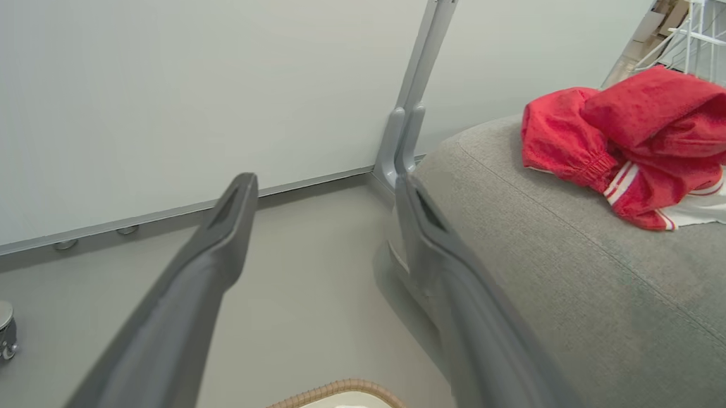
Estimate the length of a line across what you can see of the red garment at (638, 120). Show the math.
True span ≈ 14.8 cm
Edge pixels: (600, 192), (666, 69)
Span in the image = √((666 − 600)² + (192 − 69)²) = 140 px
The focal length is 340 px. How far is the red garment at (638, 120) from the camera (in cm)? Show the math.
Depth = focal length × true span ÷ span in the image = 340 × 14.8 ÷ 140 = 35.9 cm
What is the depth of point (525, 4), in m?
0.798
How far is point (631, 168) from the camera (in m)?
0.379
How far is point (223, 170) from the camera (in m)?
0.641
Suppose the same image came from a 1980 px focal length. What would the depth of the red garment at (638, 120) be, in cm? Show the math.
Depth = focal length × true span ÷ span in the image = 1980 × 14.8 ÷ 140 = 209.3 cm
